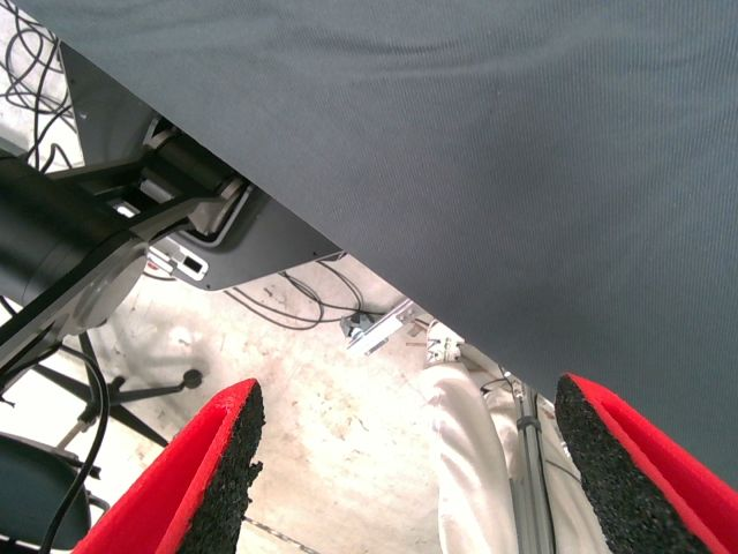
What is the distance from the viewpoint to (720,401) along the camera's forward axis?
21.2 centimetres

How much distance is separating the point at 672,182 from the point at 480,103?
0.256 feet

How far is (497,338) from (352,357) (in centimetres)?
130.6

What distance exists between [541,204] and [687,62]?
0.064m

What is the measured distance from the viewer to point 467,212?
0.608 feet

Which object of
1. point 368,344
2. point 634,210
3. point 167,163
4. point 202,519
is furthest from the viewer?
point 368,344

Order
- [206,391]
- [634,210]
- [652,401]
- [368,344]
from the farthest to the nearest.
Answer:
1. [206,391]
2. [368,344]
3. [652,401]
4. [634,210]

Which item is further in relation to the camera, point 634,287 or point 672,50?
point 634,287

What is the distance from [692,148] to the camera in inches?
6.16

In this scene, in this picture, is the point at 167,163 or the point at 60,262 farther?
the point at 167,163

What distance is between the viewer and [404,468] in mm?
1776

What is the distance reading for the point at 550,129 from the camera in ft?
0.532

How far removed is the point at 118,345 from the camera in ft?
5.589

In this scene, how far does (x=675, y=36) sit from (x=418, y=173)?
0.094m

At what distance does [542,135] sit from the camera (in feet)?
0.537

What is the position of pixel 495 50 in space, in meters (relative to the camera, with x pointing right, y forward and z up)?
(0.043, 0.152, 0.081)

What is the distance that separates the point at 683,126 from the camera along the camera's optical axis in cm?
15.3

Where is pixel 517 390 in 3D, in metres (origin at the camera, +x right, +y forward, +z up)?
(0.374, 1.131, -0.268)

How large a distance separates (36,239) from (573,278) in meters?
0.461

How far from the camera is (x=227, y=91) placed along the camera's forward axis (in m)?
0.175

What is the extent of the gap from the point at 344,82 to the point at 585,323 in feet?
0.487

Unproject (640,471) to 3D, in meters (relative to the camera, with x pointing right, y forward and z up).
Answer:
(0.042, 0.069, -0.029)

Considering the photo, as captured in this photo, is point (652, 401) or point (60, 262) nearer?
point (652, 401)
